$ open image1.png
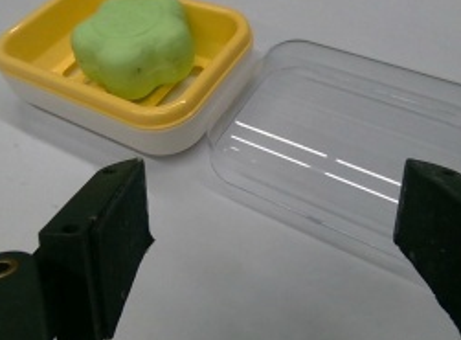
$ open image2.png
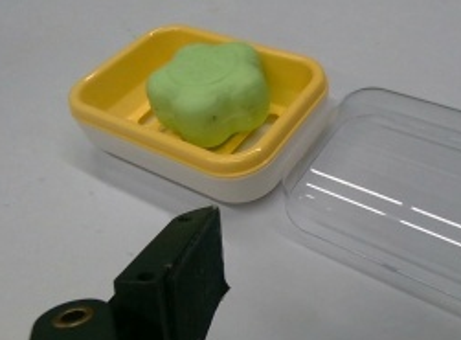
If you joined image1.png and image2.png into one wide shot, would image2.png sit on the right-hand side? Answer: no
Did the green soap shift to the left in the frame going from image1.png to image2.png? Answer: no
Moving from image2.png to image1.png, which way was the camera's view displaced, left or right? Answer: right
